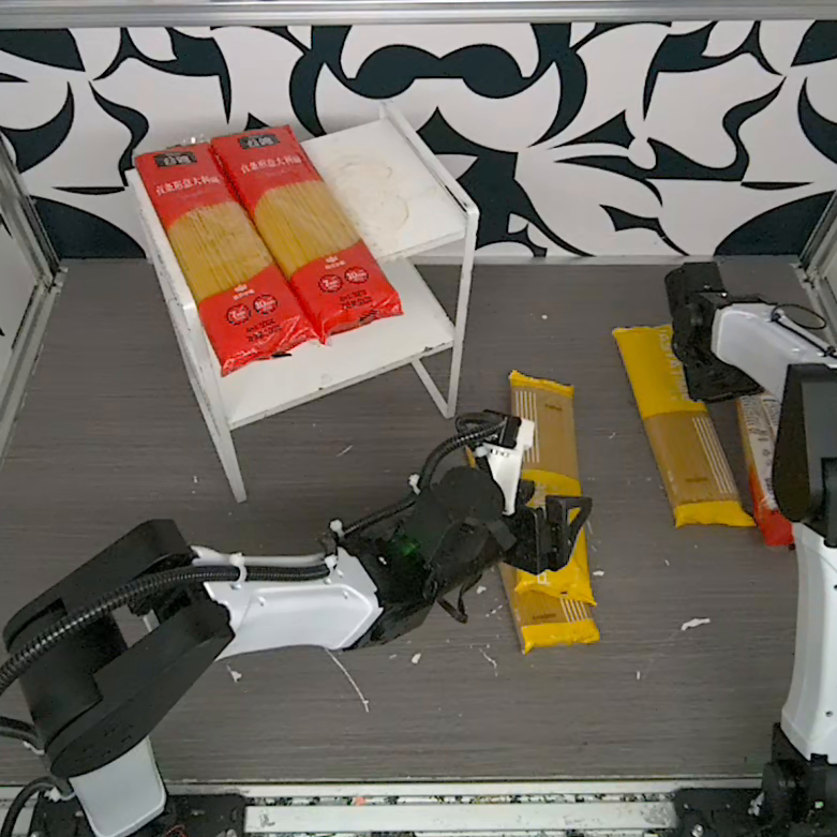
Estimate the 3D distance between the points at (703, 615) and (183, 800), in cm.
56.9
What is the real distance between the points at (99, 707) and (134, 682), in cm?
2.3
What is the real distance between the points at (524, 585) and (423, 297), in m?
0.350
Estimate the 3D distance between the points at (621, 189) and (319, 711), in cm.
80.9
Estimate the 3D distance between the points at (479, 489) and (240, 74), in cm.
66.0
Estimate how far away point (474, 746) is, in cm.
81.5
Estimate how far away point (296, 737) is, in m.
0.823
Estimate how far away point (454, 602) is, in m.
0.751
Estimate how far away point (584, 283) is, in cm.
127.3
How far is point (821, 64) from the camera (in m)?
1.052
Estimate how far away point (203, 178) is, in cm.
81.0
